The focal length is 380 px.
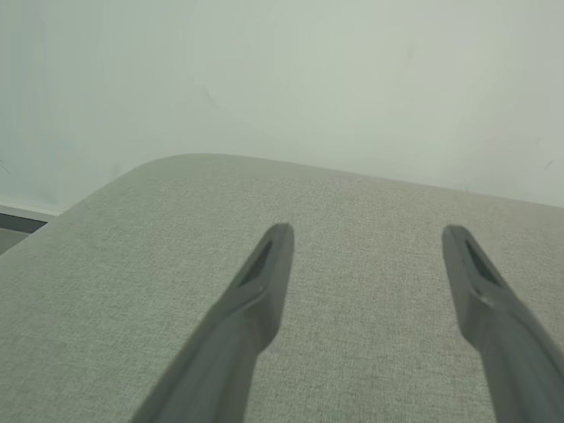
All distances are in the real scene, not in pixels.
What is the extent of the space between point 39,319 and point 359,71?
0.51 meters

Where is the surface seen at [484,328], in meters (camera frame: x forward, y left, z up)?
(0.073, -0.043, -0.025)

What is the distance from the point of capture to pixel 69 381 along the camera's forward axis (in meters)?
0.23

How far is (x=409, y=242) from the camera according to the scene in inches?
12.74

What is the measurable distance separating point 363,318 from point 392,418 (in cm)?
7.0

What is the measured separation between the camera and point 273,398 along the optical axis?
0.684 ft

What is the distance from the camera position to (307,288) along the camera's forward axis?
27.7 centimetres

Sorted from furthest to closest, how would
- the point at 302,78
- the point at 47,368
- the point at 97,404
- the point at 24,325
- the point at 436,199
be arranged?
the point at 302,78
the point at 436,199
the point at 24,325
the point at 47,368
the point at 97,404

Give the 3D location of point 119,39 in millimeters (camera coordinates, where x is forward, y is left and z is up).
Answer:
(666, 262, 281)

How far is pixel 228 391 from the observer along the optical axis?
0.07 m

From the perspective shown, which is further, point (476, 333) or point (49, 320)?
point (49, 320)

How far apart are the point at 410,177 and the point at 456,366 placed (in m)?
0.46

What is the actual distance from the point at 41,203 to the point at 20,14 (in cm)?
37.2

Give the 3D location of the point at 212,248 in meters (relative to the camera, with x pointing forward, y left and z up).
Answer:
(0.327, 0.056, -0.031)

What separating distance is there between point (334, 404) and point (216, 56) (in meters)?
0.58

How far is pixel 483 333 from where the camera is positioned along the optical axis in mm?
73

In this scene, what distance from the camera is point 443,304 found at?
255mm

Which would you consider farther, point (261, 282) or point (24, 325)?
point (24, 325)

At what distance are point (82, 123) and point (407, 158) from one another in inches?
23.56

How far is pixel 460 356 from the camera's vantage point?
0.22 metres

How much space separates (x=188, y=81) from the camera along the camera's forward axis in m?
0.67

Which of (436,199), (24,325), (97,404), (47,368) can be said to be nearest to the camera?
(97,404)

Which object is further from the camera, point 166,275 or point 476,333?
point 166,275
